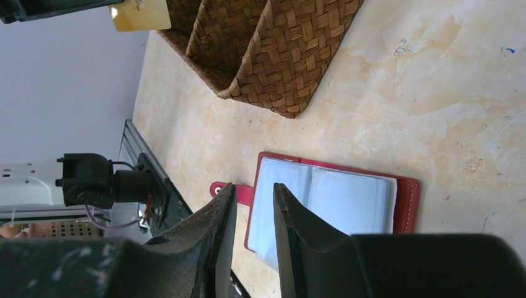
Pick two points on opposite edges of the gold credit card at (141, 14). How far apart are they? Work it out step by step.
Physical size ≈ 5.5 cm
Edges: (111, 16), (168, 13)
Apparent size = √((168 - 111)² + (16 - 13)²) = 57 px
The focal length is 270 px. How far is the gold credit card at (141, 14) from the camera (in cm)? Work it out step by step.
Depth = focal length × physical size / apparent size = 270 × 5.5 / 57 = 26.1 cm
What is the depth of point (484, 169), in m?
0.14
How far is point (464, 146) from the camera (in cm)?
15.1
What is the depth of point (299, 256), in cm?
6.3
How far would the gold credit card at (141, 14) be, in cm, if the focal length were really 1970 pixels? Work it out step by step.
Depth = focal length × physical size / apparent size = 1970 × 5.5 / 57 = 190.1 cm
